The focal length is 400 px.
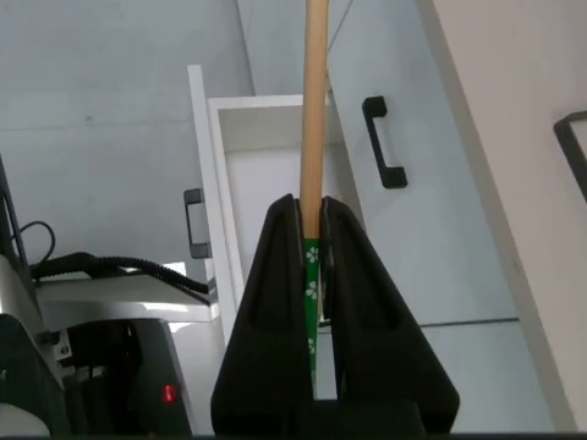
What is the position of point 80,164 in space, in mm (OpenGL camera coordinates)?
(-535, 139, -980)

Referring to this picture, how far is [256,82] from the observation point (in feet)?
3.254

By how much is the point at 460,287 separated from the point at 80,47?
1.146 m

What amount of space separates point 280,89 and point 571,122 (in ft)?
1.897

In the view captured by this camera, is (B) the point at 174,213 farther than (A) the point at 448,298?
Yes

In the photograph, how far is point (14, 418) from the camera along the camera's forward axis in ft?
0.951

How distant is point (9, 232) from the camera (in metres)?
0.321

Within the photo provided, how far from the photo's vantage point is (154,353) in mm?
693

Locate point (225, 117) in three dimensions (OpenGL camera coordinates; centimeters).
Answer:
(-10.2, 15.2, -59.2)

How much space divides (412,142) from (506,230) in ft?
0.484

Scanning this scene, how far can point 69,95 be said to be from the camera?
1024 mm

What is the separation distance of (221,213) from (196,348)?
326mm

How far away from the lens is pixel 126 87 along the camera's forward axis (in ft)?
3.449

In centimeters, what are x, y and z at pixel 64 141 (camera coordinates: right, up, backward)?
(-58.2, 20.0, -99.1)

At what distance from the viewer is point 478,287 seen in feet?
1.095

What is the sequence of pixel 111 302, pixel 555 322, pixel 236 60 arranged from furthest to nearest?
1. pixel 236 60
2. pixel 111 302
3. pixel 555 322

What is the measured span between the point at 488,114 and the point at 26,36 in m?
1.225

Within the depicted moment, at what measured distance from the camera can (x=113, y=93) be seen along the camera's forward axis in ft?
3.415

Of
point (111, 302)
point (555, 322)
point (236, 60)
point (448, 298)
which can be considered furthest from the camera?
point (236, 60)

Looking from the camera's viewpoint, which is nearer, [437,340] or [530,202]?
[530,202]

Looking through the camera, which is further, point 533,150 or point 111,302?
point 111,302

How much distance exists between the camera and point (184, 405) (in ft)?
2.220

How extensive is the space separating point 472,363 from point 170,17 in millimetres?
1159
